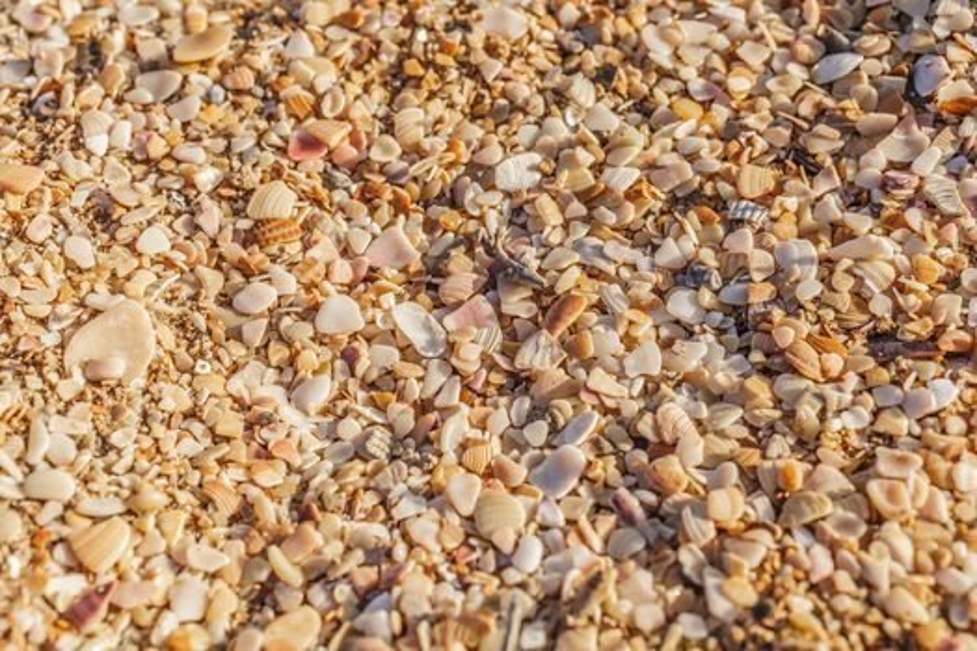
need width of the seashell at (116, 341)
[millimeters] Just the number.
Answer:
20
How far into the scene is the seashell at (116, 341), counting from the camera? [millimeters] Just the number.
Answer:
427
